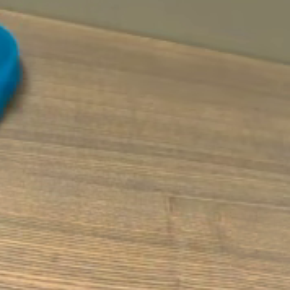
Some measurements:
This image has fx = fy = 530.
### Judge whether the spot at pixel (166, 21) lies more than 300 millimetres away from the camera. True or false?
true

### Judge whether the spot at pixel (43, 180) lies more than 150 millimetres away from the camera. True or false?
true

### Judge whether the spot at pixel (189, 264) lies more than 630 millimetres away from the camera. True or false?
false

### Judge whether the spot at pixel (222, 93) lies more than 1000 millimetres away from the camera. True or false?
false

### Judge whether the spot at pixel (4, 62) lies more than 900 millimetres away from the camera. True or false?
false

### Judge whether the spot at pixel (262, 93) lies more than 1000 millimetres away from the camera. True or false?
false

